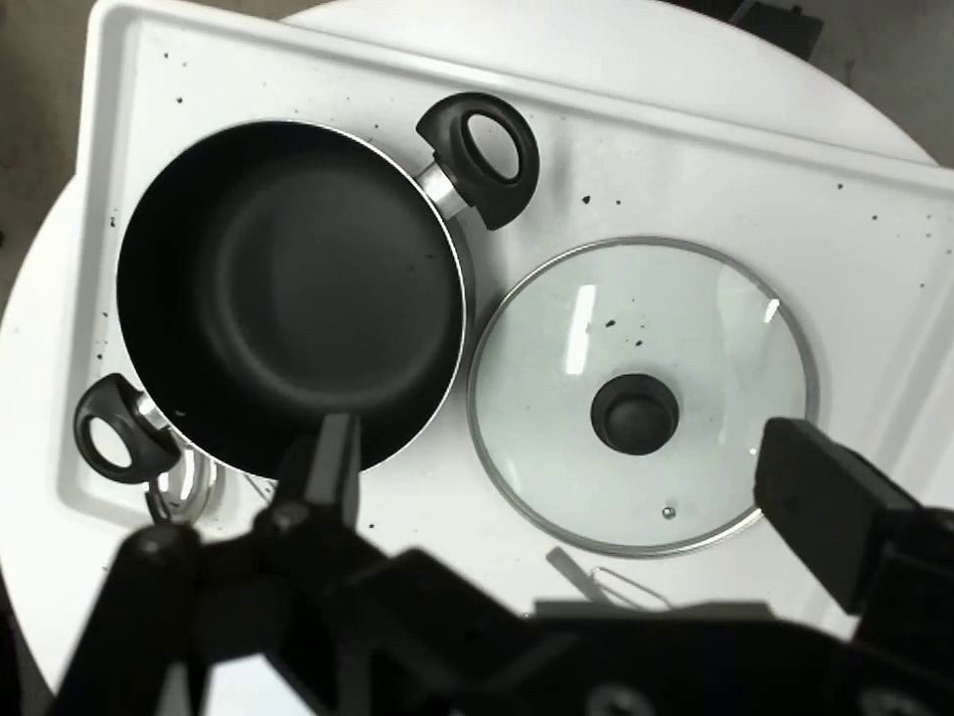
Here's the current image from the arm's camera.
<question>Suppose a bug flipped the camera feed horizontally. Would the pot handle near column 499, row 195 then show up to the left or right of the lid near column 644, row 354?</question>
<answer>Right.</answer>
<question>A caption banner slides in from one edge of the photo. From which edge, top or bottom, must it come to cover the pot handle before the lid?</question>
<answer>Top.</answer>
<question>Is the lid's pixel column index in the image higher than the pot handle's?</question>
<answer>Yes.</answer>
